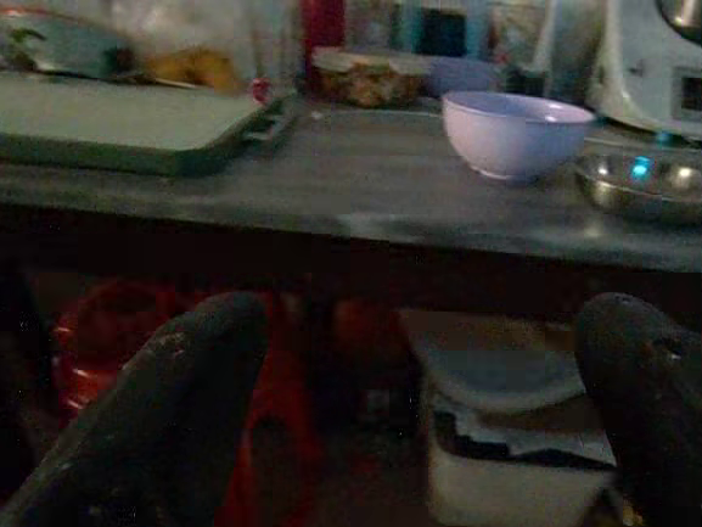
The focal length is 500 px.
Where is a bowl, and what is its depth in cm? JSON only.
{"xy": [515, 139], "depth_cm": 40.0}
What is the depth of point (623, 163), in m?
0.445
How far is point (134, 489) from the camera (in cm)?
5.7
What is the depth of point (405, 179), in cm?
43.1
